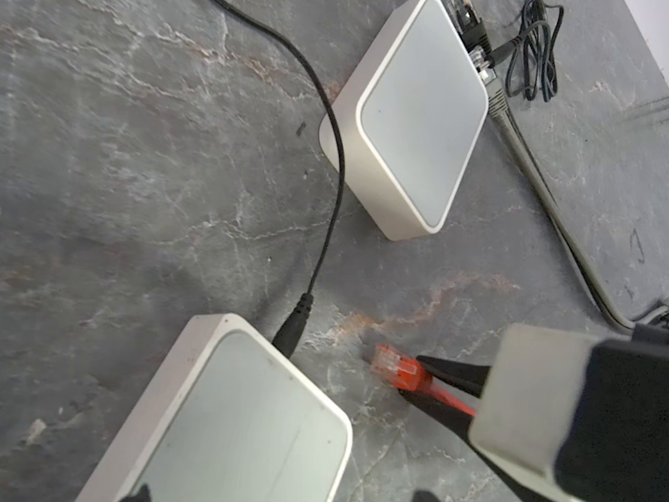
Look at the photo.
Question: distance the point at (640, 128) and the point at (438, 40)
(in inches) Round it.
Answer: They're about 19 in apart.

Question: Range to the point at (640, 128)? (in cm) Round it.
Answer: I'd say 59 cm.

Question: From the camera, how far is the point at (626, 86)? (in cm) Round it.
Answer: It's about 57 cm away.

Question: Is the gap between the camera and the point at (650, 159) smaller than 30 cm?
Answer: no

